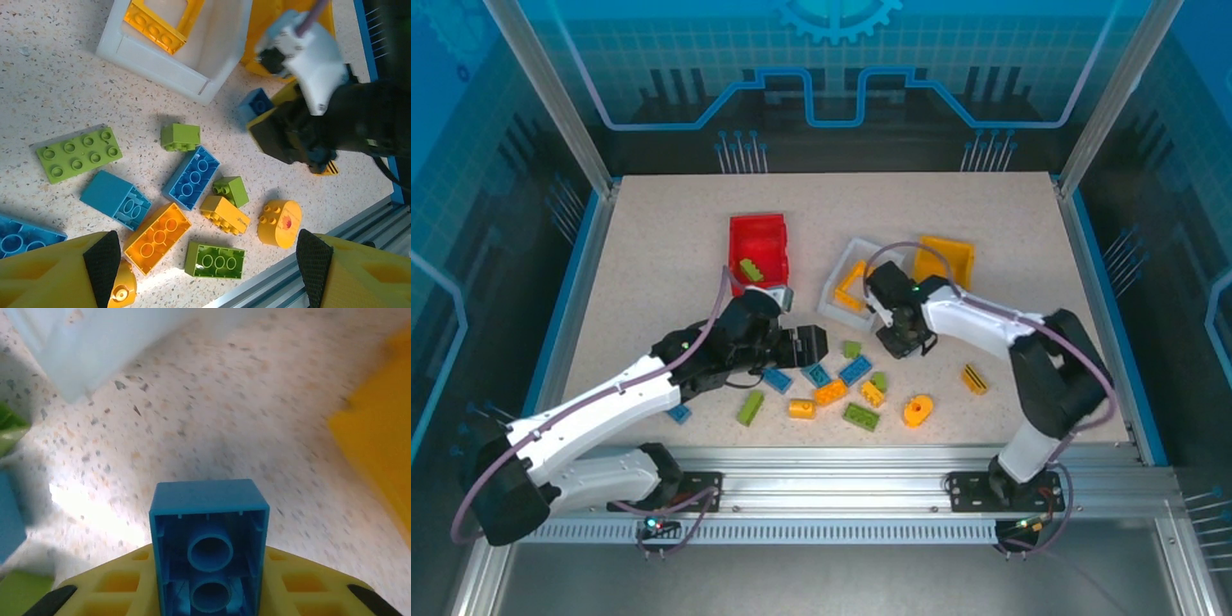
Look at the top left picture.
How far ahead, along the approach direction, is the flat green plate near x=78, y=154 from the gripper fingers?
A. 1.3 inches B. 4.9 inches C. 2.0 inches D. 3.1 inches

B

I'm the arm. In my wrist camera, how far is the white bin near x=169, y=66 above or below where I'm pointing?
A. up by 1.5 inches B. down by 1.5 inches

A

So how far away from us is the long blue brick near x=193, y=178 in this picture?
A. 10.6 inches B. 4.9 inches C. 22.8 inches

A

